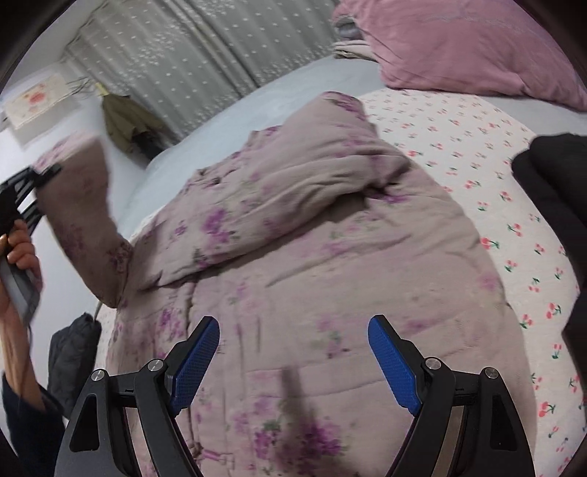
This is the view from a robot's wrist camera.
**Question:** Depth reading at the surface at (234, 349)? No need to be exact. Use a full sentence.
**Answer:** From where the picture was taken, the surface at (234, 349) is about 183 mm away.

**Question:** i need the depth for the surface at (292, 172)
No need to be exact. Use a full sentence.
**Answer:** From the lens, the surface at (292, 172) is about 199 mm away.

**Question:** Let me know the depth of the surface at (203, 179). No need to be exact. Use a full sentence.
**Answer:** The surface at (203, 179) has a depth from the camera of 444 mm.

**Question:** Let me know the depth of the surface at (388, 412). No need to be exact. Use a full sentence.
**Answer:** The distance between the lens and the surface at (388, 412) is 103 mm.

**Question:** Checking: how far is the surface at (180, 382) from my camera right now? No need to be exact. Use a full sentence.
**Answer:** The surface at (180, 382) appears at a camera distance of 64 mm.

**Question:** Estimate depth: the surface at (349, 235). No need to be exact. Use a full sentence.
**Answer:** Seen from the camera, the surface at (349, 235) lies at a depth of 186 mm.

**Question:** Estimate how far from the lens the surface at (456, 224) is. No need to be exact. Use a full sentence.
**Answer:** The surface at (456, 224) has a depth from the camera of 144 mm.

